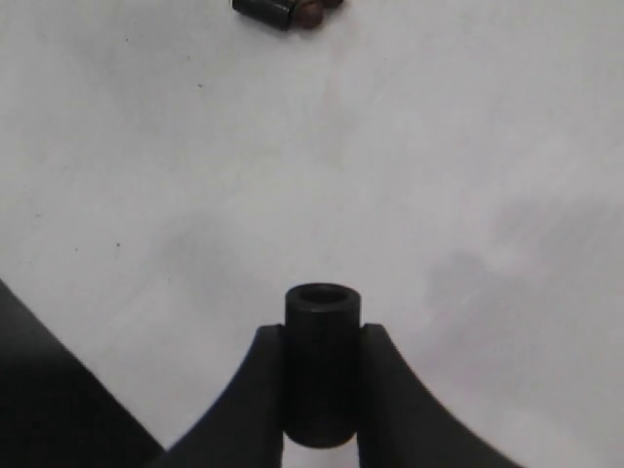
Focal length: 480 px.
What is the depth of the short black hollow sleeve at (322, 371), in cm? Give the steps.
Actual size ≈ 3.6 cm
Edge pixels: (322, 283), (322, 448)
Size in pixels = 448 − 283 = 165 px
Depth = focal length × actual size ÷ size in pixels = 480 × 3.6 ÷ 165 = 10.5 cm
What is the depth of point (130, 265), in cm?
27.9
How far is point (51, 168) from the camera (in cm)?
28.1
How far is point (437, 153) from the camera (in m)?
0.288
